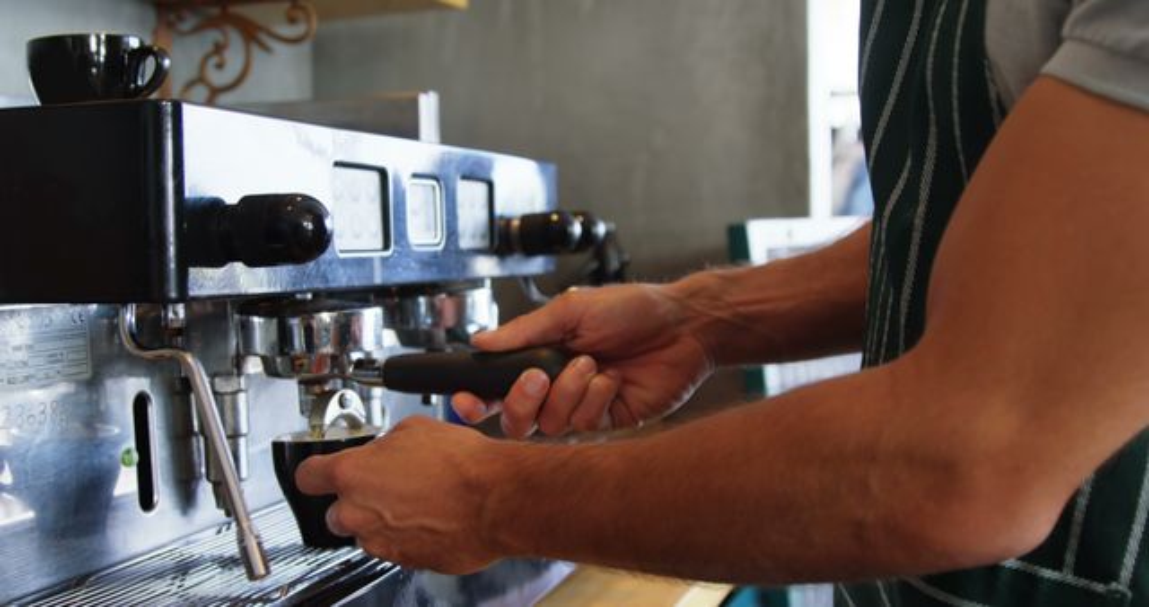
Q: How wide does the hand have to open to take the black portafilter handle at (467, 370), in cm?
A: 3 cm
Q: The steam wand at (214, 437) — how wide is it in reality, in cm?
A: 1 cm
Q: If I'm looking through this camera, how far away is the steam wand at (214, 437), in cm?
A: 120 cm
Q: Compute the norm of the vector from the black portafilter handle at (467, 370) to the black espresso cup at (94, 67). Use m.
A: 0.32 m
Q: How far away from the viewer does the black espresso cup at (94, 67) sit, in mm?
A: 1176 mm
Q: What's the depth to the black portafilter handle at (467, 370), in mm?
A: 1265 mm
